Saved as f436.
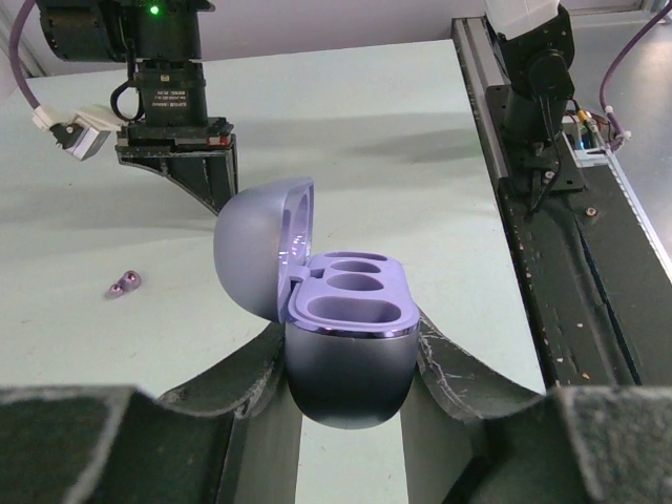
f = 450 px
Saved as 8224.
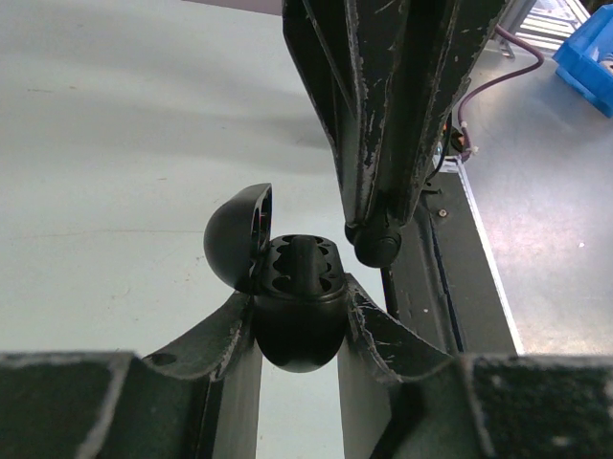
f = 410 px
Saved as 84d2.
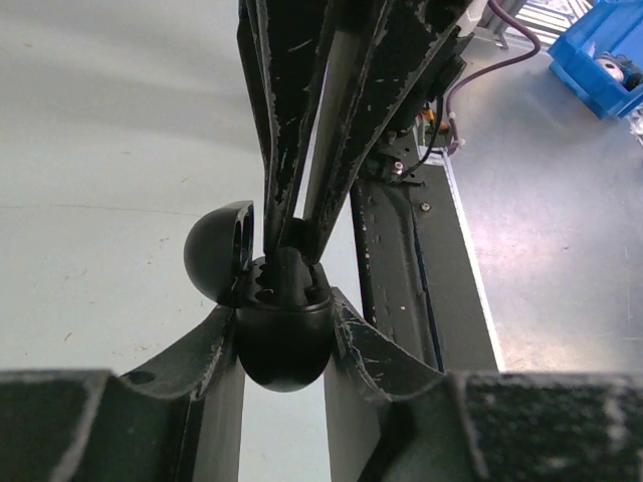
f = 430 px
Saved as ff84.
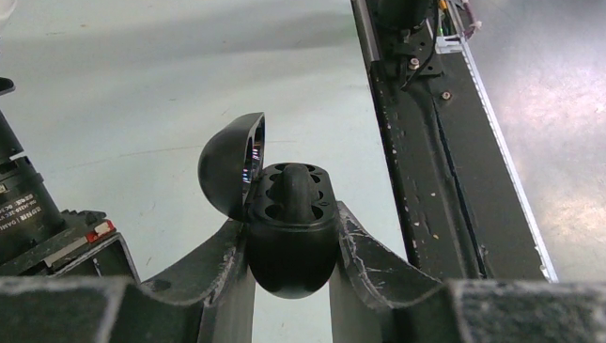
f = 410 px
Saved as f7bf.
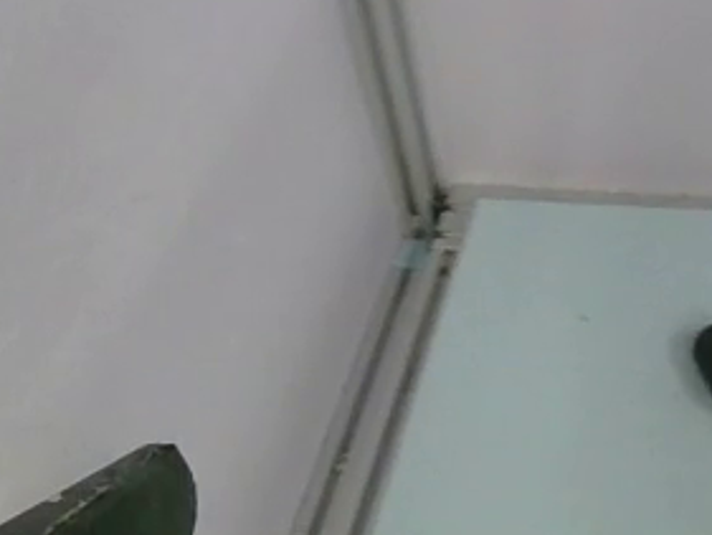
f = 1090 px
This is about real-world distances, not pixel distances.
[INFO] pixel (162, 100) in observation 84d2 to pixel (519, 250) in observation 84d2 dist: 430 mm.
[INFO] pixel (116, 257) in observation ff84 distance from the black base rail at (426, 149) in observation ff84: 318 mm.
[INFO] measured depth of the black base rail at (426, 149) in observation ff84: 439 mm.
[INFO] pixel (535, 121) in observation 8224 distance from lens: 632 mm.
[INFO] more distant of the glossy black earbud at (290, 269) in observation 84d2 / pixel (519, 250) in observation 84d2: Pixel (519, 250) in observation 84d2.
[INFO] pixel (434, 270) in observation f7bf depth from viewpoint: 786 mm.
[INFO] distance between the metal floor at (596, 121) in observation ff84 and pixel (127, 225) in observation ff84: 527 mm.
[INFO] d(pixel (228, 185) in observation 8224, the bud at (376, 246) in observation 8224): 342 mm.
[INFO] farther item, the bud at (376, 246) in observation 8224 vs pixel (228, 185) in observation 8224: Pixel (228, 185) in observation 8224.
